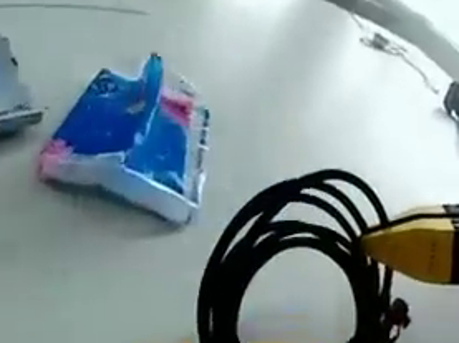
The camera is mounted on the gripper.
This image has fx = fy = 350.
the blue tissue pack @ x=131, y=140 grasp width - 111 mm
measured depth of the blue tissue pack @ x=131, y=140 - 209 mm
